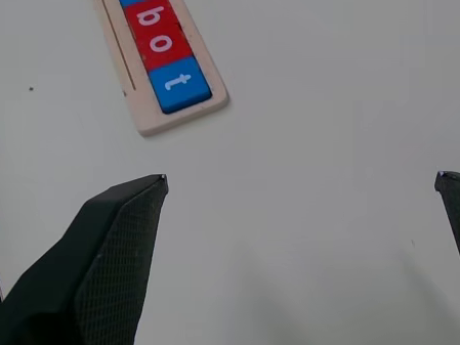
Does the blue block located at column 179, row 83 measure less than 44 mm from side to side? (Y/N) Y
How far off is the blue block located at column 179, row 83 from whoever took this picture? The camera is 257 mm from the blue block located at column 179, row 83.
